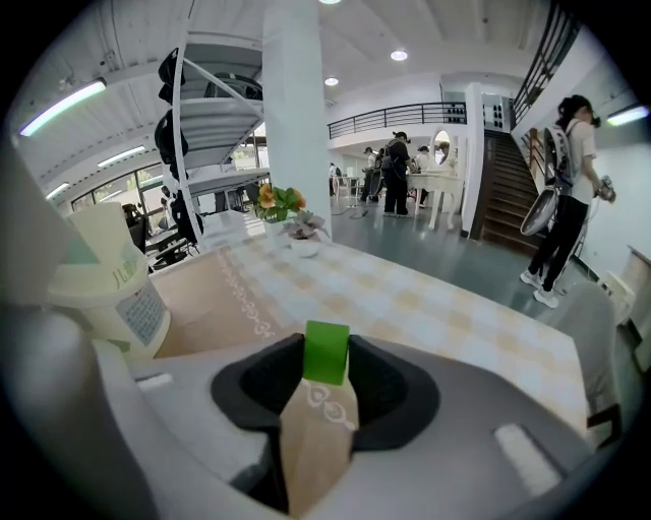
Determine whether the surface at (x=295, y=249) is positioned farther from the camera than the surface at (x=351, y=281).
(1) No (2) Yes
(2) Yes
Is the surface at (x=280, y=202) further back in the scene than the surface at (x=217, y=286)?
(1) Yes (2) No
(1) Yes
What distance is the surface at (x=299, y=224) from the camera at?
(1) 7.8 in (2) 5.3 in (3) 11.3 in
(3) 11.3 in
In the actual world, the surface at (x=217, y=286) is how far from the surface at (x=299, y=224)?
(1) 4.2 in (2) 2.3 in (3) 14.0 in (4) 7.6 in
(4) 7.6 in
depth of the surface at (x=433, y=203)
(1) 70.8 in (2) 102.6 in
(1) 70.8 in
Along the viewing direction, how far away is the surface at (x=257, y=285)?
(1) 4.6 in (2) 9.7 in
(2) 9.7 in
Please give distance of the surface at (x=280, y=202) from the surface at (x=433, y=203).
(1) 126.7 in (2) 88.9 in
(2) 88.9 in
